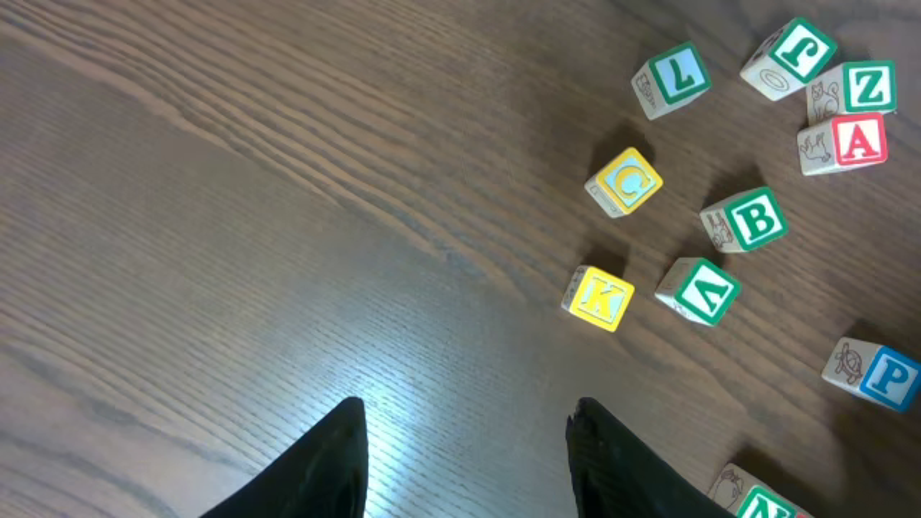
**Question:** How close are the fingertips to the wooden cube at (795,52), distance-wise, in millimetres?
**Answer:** Roughly 305 millimetres

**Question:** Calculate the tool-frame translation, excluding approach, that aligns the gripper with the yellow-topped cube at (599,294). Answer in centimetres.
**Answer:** 8 centimetres right, then 7 centimetres down

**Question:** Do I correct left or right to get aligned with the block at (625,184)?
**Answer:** Right

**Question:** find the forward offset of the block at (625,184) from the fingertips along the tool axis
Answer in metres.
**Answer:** Roughly 0.20 metres

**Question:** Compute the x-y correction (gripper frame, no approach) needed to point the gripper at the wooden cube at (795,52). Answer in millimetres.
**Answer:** 194 millimetres right, then 62 millimetres up

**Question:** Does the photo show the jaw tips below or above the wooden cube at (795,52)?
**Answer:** Below

